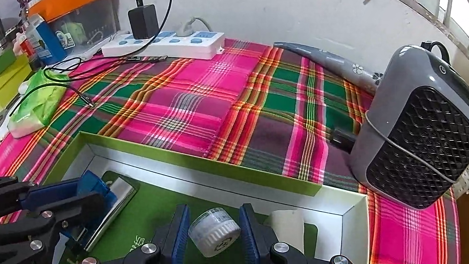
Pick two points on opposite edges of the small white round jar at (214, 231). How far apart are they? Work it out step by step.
Physical span ≈ 2.6 cm
Edges: (195, 245), (232, 218)
Apparent span = √((232 - 195)² + (245 - 218)²) = 46 px
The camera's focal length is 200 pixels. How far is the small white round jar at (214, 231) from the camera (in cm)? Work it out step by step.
Depth = focal length · physical span / apparent span = 200 · 2.6 / 46 = 11.3 cm
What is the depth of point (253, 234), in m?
0.09
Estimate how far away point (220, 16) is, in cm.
41.3
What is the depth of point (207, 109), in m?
0.21
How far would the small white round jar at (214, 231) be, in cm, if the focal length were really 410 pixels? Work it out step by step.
Depth = focal length · physical span / apparent span = 410 · 2.6 / 46 = 23.2 cm
